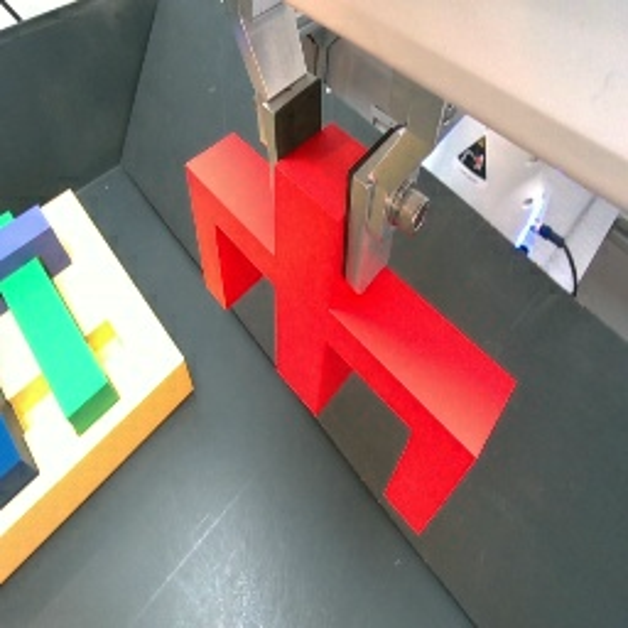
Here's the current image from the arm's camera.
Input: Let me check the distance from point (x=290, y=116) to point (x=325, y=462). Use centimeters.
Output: About 30.1 centimeters apart.
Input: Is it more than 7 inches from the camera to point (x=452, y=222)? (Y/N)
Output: Y
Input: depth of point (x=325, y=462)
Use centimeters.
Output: I'd say 38.3 centimeters.
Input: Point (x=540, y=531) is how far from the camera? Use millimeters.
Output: Looks like 296 millimeters.
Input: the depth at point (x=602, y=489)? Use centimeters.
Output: About 27.6 centimeters from the camera.
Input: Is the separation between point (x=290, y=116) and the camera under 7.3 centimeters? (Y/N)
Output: N
